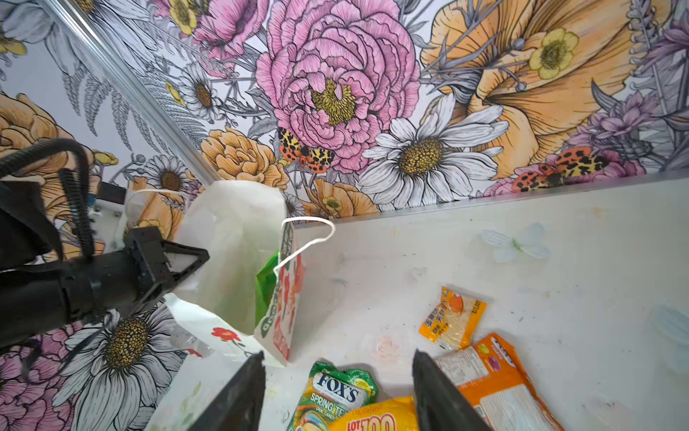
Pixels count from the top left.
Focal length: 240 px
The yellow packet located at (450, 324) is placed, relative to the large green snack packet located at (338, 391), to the right in this shot.
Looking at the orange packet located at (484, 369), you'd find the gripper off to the left in this shot.
